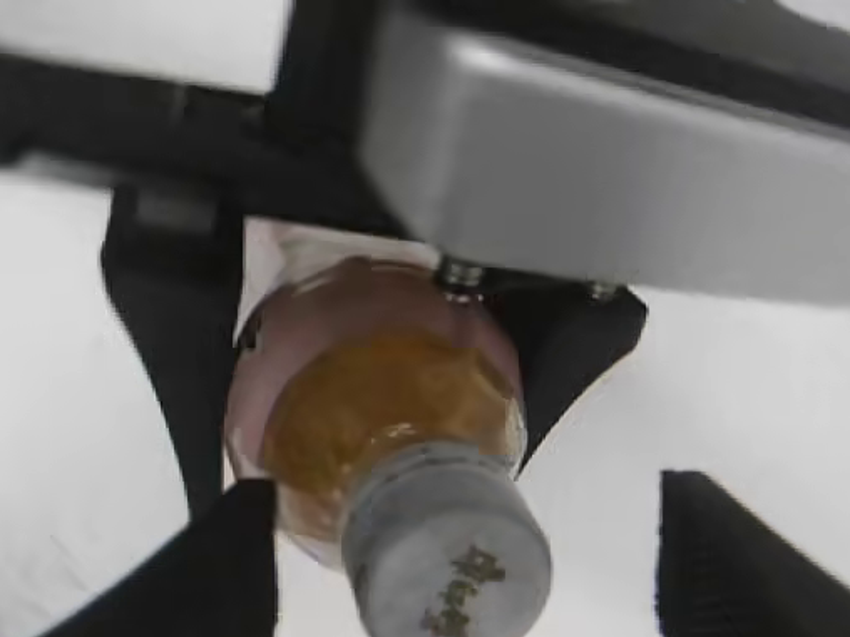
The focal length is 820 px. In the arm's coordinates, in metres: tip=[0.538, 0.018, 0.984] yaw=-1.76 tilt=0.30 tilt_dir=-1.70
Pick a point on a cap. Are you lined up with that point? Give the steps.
Cap: at (447, 577)
Going straight down, the gripper lands at: (475, 542)
Gap right in the picture ≈ -0.005 m
Gap up in the picture ≈ -0.003 m
Picture right, in the arm's axes = (cos(yaw), sin(yaw)) = (cos(-1.76), sin(-1.76)) = (-0.188, -0.982)
Picture up, in the arm's axes = (-sin(yaw), cos(yaw)) = (0.982, -0.188)
Move = gap right · picture right + gap up · picture up = -0.005 · (-0.188, -0.982) + (-0.003) · (0.982, -0.188) = (-0.002, 0.005) m
Target = tip + move = (0.538, 0.018) + (-0.002, 0.005) = (0.536, 0.023) m
Distance to move = √((-0.002)² + 0.005²) = 0.005 m
Lined up (within 0.02 m)? 0.005 < 0.02, so yes
